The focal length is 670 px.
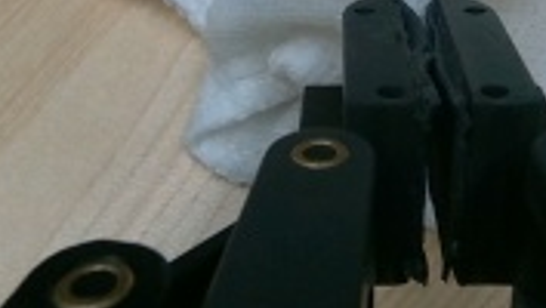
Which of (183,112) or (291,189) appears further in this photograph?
(183,112)

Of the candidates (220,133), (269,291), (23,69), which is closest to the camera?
(269,291)

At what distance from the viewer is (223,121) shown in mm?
125

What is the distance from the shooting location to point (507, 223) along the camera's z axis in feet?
0.26

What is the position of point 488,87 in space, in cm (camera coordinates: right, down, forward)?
(2.6, -0.8, 7.7)

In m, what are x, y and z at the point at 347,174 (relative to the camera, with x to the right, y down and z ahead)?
(0.008, 0.002, 0.071)

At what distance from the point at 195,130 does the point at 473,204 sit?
0.07 m

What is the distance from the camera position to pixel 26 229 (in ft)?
0.46

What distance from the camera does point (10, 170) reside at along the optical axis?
0.471ft

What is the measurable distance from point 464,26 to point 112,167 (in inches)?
3.10

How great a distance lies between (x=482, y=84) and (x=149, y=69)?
0.275ft

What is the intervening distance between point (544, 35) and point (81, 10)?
9.9 cm

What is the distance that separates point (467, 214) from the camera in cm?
8.0

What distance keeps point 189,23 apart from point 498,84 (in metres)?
0.08

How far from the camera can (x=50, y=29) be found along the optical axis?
15.1 centimetres

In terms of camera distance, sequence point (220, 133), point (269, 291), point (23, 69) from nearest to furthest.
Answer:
point (269, 291) → point (220, 133) → point (23, 69)

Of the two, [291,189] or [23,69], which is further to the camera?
[23,69]

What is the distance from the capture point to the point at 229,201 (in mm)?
129

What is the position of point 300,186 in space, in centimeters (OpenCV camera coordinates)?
(0.3, 0.3, 6.9)

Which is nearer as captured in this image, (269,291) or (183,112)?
(269,291)

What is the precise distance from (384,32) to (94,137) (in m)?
0.07

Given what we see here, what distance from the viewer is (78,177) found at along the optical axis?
0.459 feet

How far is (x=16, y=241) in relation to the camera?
0.14 metres
